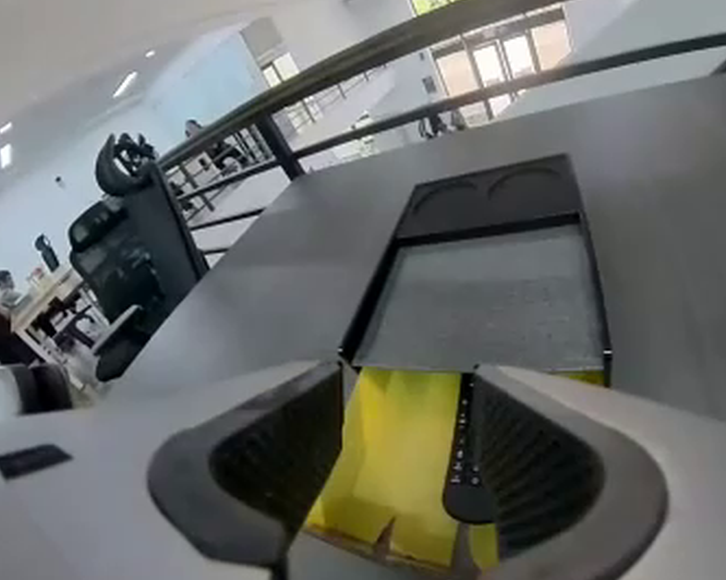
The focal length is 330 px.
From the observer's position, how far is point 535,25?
13.100 ft

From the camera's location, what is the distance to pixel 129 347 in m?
1.188

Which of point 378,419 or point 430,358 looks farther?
point 378,419

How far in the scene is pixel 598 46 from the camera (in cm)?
118.3

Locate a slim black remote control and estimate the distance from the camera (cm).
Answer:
[461,448], 24.1 cm

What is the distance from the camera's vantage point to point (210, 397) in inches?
3.19

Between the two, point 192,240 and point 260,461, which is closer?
point 260,461

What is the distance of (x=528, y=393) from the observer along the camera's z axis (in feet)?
0.244

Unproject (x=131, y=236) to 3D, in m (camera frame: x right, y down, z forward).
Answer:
(-1.356, -0.249, 1.754)

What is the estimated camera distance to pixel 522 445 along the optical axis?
0.243 feet

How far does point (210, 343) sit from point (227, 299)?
0.349 ft

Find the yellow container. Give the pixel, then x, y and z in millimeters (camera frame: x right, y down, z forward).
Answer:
[380,465], at (11, 145, 268)

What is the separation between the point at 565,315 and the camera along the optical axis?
0.674 feet

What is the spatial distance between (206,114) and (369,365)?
17.966ft

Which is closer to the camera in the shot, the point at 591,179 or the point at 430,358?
the point at 430,358

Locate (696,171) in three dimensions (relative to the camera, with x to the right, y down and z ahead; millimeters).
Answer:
(402, -121, 262)

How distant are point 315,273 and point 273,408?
1.505 ft

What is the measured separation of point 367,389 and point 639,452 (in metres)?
0.254

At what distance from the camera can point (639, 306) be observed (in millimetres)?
232
